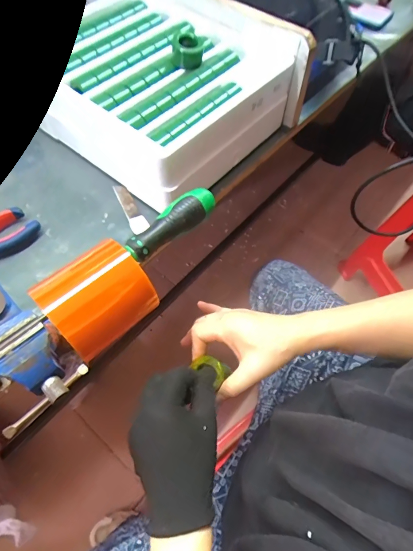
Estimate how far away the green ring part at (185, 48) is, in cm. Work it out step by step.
Opposite edges: (187, 30), (187, 70)
Real size ≈ 5.2 cm
Size in the image = 70 - 30 = 40 px
Focal length ≈ 340 px
Distance = focal length × real size / size in the image = 340 × 5.2 / 40 = 44.2 cm
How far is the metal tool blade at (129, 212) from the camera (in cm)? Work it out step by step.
Opposite edges: (115, 185), (143, 231)
Real size ≈ 7.1 cm
Size in the image = √((143 - 115)² + (231 - 185)²) = 54 px
Distance = focal length × real size / size in the image = 340 × 7.1 / 54 = 44.7 cm
